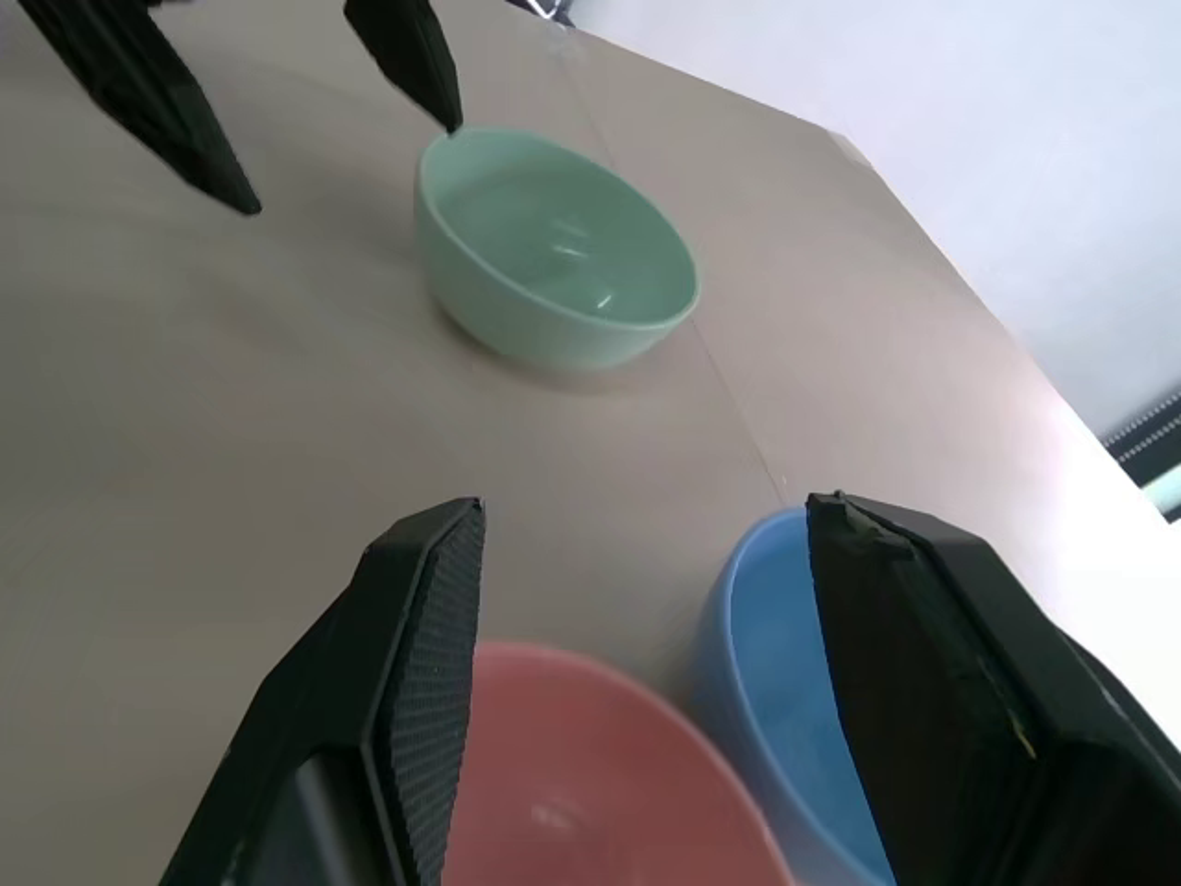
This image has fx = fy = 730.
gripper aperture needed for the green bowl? approx. 114 millimeters
